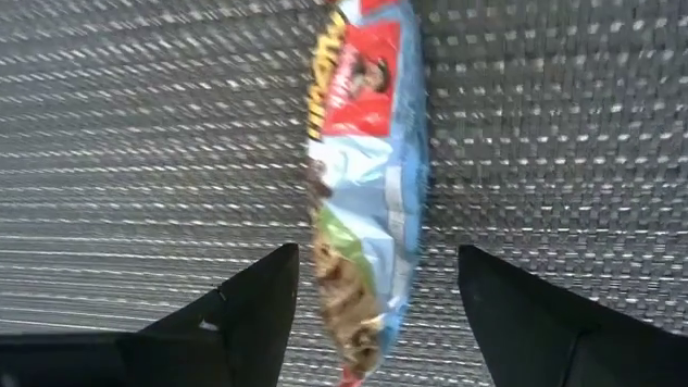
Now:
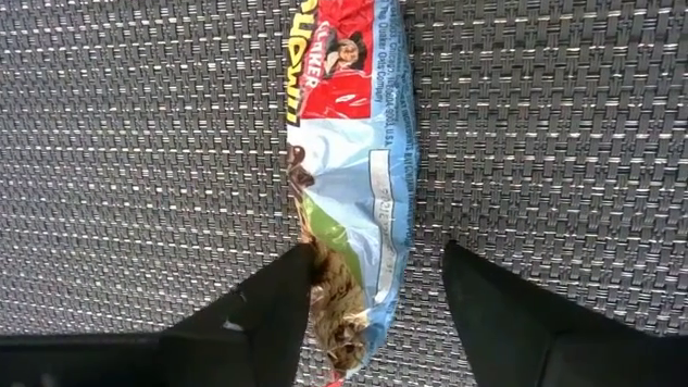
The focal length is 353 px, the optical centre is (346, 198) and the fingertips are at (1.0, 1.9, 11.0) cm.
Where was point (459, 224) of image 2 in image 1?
[478, 226]
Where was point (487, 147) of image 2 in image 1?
[502, 152]
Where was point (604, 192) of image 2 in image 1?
[613, 190]
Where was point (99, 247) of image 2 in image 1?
[98, 263]
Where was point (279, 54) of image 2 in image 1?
[303, 74]
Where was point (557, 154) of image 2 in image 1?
[567, 157]
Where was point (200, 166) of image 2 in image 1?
[212, 182]
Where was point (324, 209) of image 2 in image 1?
[342, 221]
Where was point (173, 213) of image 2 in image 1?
[175, 227]
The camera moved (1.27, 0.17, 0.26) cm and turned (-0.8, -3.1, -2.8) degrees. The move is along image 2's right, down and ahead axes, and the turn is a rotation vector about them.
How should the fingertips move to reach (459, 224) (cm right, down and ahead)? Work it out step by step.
Match in image 1: (478, 226)
Lens distortion: small
Corrected for the turn = (478, 226) rotated by (0.8, 3.1, 2.8) degrees = (499, 229)
Disparity in x = 499 − 459 = 40 px
Pixels from centre = 499 − 346 = 153 px
Depth = (focal length × move right − pixels from centre × move ahead) / disparity = (353 × 1.27 − 153 × 0.26) / 40 = (448.31 − 39.78) / 40 = 408.53 / 40 = 10.2 cm
Right of the camera = (x − centre x) × depth / focal length = (459 − 346) × 10.2 / 353 = 3.3 cm
Down from the camera = (y − centre y) × depth / focal length = (224 − 198) × 10.2 / 353 = 0.8 cm
From the fingertips = (right, down, depth) − fingertips = (3.3, 0.8, 10.2) − (1.0, 1.9, 11.0) = (2.3, -1.1, -0.8) cm
If I closed now, would that point be between the fingertips? maybe
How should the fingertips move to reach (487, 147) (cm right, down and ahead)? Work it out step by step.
Match in image 1: (502, 152)
Lens distortion: small
Corrected for the turn = (502, 152) rotated by (0.8, 3.1, 2.8) degrees = (528, 154)
Disparity in x = 528 − 487 = 41 px
Pixels from centre = 528 − 346 = 182 px
Depth = (focal length × move right − pixels from centre × move ahead) / disparity = (353 × 1.27 − 182 × 0.26) / 41 = (448.31 − 47.32) / 41 = 400.99 / 41 = 9.8 cm
Right of the camera = (x − centre x) × depth / focal length = (487 − 346) × 9.8 / 353 = 3.9 cm
Down from the camera = (y − centre y) × depth / focal length = (147 − 198) × 9.8 / 353 = -1.4 cm
From the fingertips = (right, down, depth) − fingertips = (3.9, -1.4, 9.8) − (1.0, 1.9, 11.0) = (2.9, -3.3, -1.2) cm
If I closed now, would that point be between the fingertips? no
